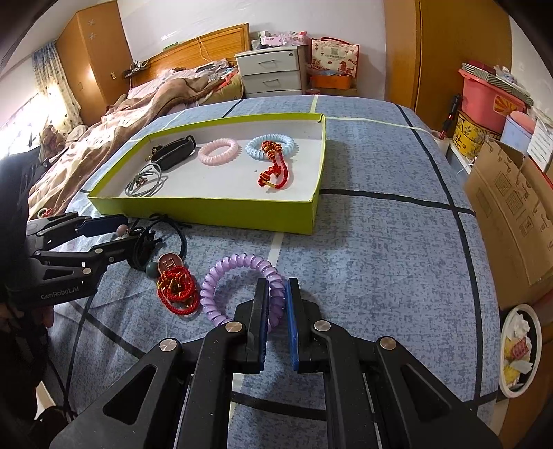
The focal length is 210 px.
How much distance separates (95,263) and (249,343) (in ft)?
0.445

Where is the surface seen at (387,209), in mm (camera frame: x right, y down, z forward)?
(91, -18, 155)

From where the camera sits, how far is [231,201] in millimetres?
138

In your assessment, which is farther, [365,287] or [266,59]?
[266,59]

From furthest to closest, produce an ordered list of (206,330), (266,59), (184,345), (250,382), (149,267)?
1. (266,59)
2. (149,267)
3. (206,330)
4. (250,382)
5. (184,345)

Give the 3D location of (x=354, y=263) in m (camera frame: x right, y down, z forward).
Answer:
(0.052, 0.020, 0.132)

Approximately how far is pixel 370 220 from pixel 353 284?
55 mm

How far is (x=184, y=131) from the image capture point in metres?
0.265

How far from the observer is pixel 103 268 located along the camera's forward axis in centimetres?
12.5

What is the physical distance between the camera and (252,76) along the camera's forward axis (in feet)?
3.579

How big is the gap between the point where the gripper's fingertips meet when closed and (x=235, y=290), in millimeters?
28

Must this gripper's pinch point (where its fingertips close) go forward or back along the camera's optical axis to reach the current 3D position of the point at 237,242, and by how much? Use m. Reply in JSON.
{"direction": "forward", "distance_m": 0.028}

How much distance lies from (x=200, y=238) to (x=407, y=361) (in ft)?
0.522

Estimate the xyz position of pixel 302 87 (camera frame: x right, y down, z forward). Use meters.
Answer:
(0.174, -0.933, 1.135)

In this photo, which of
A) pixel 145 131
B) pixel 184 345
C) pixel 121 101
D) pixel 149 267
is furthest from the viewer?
pixel 121 101

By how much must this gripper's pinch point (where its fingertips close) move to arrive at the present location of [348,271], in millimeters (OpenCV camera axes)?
(46, -11, 0)

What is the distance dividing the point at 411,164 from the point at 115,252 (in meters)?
0.295

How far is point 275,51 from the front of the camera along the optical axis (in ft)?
3.042

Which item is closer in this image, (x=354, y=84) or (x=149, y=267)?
(x=149, y=267)

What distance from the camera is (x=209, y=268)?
0.146 m

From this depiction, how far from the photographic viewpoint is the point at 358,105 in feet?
0.976

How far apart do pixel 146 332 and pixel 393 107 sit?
45.7 cm

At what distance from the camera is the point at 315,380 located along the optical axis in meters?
0.092

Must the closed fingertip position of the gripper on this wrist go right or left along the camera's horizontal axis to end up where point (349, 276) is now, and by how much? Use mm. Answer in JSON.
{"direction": "right", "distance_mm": 46}

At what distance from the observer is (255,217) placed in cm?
14.7

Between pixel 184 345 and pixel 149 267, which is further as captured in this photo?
pixel 149 267

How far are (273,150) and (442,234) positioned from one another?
0.175 metres
